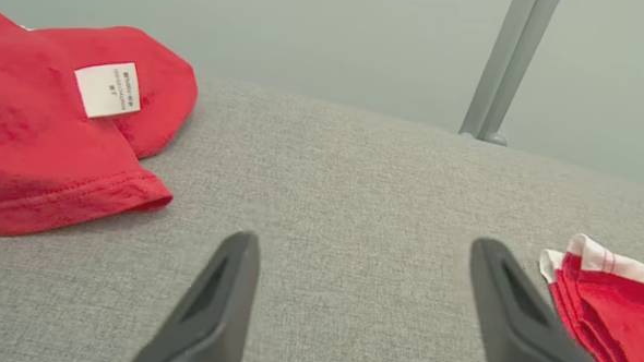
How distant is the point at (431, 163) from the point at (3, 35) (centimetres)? Approximately 26.9 centimetres
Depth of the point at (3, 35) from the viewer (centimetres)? Approximately 25.5 centimetres
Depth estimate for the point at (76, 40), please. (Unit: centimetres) Approximately 30.2 centimetres
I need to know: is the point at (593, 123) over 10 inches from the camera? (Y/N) Y
